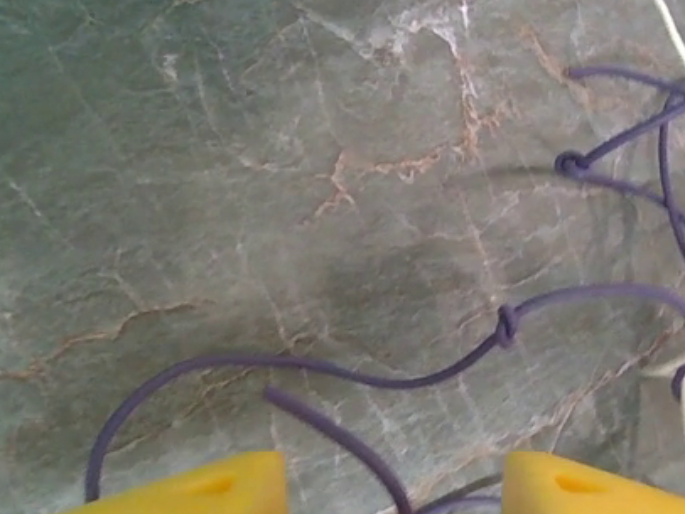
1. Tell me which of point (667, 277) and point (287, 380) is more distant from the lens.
Point (667, 277)
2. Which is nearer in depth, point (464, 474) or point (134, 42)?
Point (134, 42)
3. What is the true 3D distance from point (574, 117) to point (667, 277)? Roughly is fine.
2 in
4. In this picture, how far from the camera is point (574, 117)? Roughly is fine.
6 in
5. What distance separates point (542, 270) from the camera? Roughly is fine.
6 in
